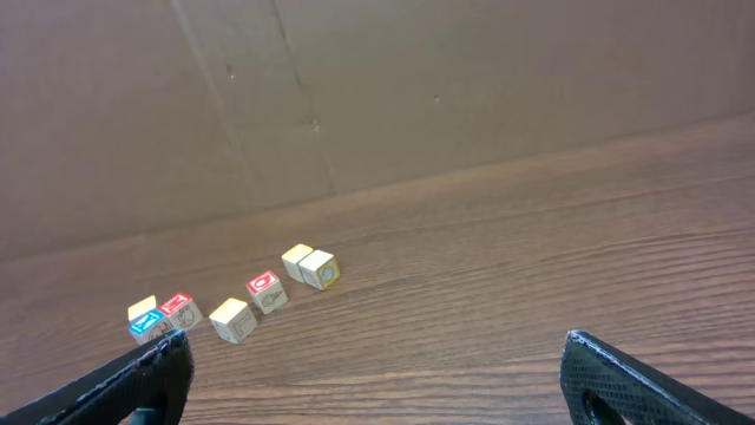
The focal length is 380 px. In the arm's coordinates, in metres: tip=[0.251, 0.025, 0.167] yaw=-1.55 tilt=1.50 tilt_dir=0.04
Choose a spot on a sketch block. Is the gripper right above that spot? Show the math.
Sketch block: pixel (234, 322)
Where the gripper would land: below the picture
Offset right in the picture ~ -0.189 m
Offset up in the picture ~ 0.213 m
Picture right, in the arm's axes = (cos(yaw), sin(yaw)) = (cos(-1.55), sin(-1.55)) = (0.021, -1.000)
Picture up, in the arm's axes = (-sin(yaw), cos(yaw)) = (1.000, 0.021)
Move = offset right * picture right + offset up * picture up = -0.189 * (0.021, -1.000) + 0.213 * (1.000, 0.021) = (0.209, 0.193) m
New position = tip + move = (0.251, 0.025) + (0.209, 0.193) = (0.460, 0.218) m
Length of the move = sqrt(0.209**2 + 0.193**2) = 0.284 m
Lined up (within 0.02 m)? 0.284 >= 0.02, so no
